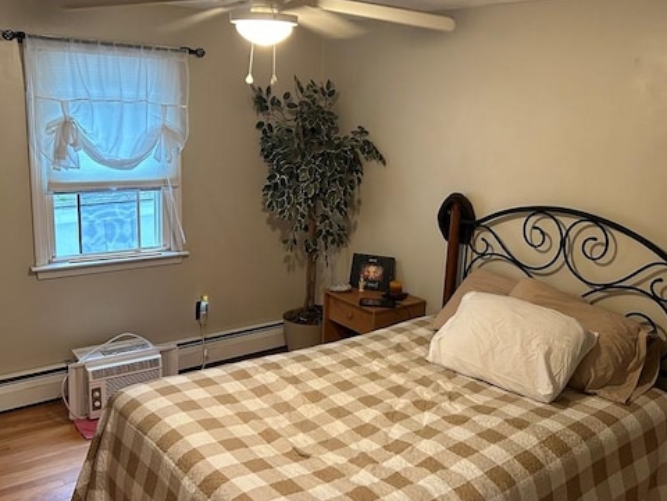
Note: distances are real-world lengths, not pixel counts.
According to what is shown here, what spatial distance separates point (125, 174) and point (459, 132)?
6.29 ft

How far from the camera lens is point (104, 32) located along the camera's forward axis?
3549 millimetres

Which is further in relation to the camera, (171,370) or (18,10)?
(171,370)

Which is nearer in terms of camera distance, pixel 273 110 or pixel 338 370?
pixel 338 370

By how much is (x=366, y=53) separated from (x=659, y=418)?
8.66ft

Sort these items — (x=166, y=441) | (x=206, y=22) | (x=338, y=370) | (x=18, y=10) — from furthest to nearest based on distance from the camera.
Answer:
(x=206, y=22), (x=18, y=10), (x=338, y=370), (x=166, y=441)

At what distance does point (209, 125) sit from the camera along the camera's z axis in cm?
400

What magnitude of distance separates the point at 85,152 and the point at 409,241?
1903 millimetres

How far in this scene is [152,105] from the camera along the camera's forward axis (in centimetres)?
373

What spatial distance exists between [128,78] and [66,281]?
119cm

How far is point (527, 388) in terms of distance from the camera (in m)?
2.50

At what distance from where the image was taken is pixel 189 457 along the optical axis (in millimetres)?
2033

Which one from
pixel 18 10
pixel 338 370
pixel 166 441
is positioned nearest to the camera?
pixel 166 441

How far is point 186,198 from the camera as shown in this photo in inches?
159

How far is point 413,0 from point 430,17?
28.5 inches

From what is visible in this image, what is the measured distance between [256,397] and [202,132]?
2.04 meters

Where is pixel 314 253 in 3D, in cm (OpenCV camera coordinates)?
(-12, 2, 433)

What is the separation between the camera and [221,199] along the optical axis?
4.17 m

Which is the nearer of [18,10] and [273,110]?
[18,10]

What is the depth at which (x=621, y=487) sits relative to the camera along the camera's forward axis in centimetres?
229

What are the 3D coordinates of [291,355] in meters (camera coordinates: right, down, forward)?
(-0.19, 0.46, 2.87)

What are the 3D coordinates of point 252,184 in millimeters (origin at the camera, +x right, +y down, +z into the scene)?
(-532, -433, 4266)

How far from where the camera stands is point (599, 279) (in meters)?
2.93
